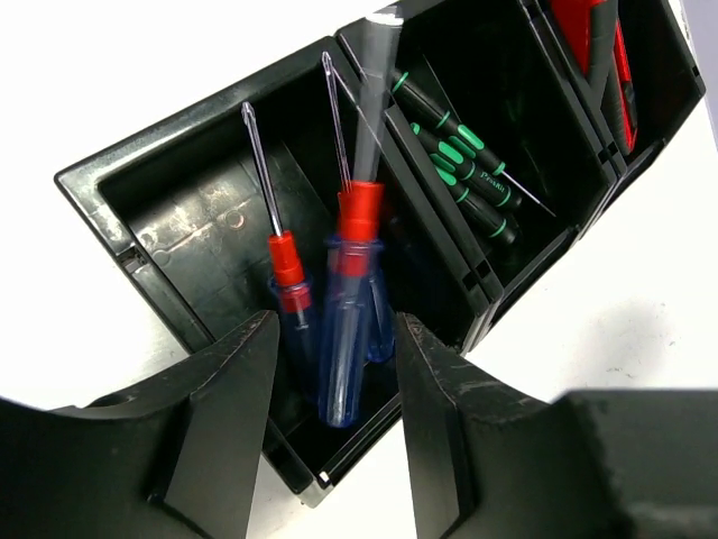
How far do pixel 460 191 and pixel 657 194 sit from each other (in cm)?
24.2

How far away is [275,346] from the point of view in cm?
15.0

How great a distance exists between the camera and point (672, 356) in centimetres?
39.7

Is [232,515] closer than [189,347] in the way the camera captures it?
Yes

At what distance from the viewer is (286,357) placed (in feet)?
0.80

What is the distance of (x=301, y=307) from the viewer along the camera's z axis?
20.9cm

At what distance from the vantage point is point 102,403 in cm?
7.5

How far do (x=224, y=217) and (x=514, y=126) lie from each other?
0.19 m

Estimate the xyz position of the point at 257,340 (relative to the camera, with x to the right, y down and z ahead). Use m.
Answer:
(-0.026, 0.018, 0.121)

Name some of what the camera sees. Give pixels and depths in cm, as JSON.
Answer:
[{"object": "big driver", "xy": [346, 338], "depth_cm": 20.5}, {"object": "tray", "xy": [102, 185], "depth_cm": 14.4}, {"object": "smaller driver", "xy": [286, 282], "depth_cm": 20.3}]

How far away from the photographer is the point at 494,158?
27.9cm

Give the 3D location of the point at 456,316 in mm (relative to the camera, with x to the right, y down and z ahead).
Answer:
(53, 21, 222)

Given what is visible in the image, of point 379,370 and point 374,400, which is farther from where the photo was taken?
point 379,370

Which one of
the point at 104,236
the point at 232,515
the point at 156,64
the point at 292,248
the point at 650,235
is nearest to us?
the point at 232,515

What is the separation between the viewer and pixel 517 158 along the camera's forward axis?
29.2 cm

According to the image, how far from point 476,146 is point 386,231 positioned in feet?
0.31

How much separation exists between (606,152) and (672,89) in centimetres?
11.1

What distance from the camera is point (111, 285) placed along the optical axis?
21.3cm
